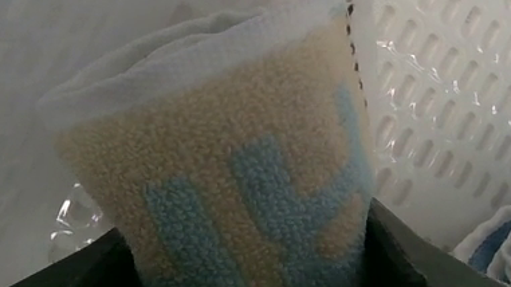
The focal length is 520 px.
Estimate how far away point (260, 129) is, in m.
0.086
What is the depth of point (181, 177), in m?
0.086
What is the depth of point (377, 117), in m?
0.176
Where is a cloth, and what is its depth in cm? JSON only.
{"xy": [217, 136], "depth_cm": 8.4}
